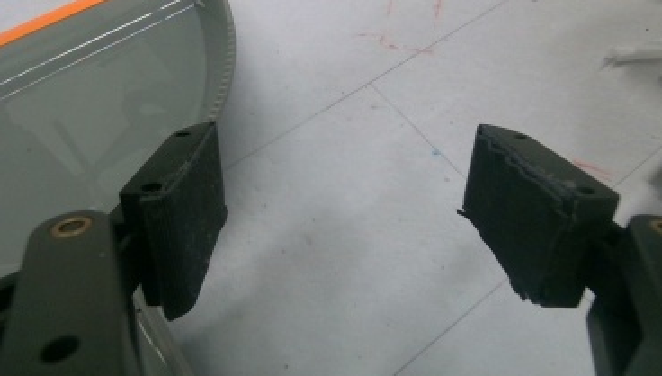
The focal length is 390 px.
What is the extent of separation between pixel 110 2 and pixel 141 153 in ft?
0.296

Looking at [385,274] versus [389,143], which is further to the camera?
[389,143]

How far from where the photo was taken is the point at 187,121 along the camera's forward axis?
6.35 inches

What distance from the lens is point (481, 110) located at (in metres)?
0.162

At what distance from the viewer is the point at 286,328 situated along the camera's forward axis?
126 mm

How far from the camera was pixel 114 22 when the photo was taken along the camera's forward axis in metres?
0.184

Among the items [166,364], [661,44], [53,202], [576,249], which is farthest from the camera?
[661,44]

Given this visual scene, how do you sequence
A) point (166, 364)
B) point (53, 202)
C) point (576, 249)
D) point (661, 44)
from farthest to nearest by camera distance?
point (661, 44) > point (53, 202) > point (166, 364) > point (576, 249)

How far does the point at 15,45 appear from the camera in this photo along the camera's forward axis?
0.178 meters

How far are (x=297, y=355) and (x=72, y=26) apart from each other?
0.599ft

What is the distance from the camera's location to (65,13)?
18.6 centimetres

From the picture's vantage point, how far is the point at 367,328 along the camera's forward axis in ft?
0.414

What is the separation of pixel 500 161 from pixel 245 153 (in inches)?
3.80

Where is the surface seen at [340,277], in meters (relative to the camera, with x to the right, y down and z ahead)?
(0.003, 0.031, 0.133)

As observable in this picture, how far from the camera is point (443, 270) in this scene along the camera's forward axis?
0.439 feet

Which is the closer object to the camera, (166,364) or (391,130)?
(166,364)

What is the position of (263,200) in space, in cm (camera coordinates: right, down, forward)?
(-2.5, 0.5, 14.6)

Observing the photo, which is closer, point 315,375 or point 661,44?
point 315,375

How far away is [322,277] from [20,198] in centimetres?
12.1

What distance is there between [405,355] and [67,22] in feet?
0.686

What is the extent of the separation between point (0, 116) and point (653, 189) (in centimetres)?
26.3

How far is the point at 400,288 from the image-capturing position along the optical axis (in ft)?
0.431

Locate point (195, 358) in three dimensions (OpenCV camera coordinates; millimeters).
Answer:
(-43, 54, 123)
